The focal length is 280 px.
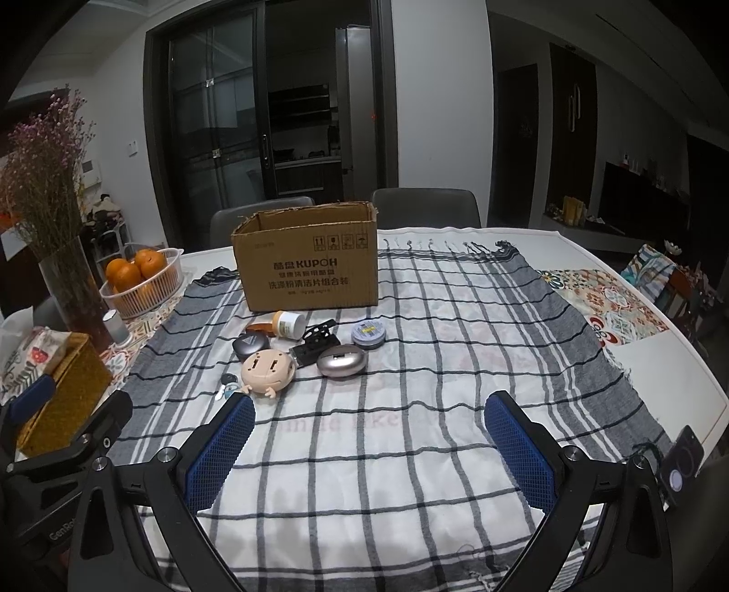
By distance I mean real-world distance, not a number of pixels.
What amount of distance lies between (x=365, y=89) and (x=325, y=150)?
6.959ft

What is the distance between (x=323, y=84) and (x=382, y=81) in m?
2.17

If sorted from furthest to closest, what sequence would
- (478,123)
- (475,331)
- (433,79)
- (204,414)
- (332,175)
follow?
(332,175) > (478,123) > (433,79) > (475,331) > (204,414)

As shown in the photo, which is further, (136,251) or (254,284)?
(136,251)

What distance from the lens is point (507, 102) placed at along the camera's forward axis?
7.445ft

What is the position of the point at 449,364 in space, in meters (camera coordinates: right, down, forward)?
(0.110, 0.068, 0.364)

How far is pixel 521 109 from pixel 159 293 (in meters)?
3.52

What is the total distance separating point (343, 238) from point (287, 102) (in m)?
3.50

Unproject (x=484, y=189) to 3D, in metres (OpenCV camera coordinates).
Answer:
(0.719, -0.770, 1.518)

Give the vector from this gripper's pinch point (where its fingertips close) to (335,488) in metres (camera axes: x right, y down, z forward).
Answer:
(-0.033, 0.133, 0.104)

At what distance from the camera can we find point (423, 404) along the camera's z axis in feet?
1.01

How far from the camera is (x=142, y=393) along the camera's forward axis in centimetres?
31.9

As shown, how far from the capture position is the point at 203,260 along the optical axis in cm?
72.5

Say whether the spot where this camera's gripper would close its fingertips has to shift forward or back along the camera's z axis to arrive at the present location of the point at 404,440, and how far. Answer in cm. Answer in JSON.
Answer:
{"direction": "forward", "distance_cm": 14.7}

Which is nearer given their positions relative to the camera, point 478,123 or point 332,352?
point 332,352

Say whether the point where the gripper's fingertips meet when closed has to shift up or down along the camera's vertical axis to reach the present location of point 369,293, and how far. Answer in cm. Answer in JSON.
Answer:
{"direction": "up", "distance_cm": 6.9}

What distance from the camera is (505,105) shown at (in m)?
2.32

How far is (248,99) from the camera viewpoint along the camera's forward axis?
1.18m

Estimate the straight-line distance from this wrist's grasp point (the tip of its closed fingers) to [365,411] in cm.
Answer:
19.6

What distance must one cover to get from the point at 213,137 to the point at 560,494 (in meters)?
1.95

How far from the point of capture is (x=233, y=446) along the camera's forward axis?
86mm

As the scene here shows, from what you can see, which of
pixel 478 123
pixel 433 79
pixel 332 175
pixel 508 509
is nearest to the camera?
pixel 508 509

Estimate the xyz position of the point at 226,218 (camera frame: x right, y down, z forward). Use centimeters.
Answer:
(-45.8, -30.7, 78.4)

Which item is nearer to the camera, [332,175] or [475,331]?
[475,331]

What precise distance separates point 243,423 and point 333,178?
3.51m

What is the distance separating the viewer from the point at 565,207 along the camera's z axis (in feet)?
6.90

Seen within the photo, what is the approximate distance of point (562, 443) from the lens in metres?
0.24
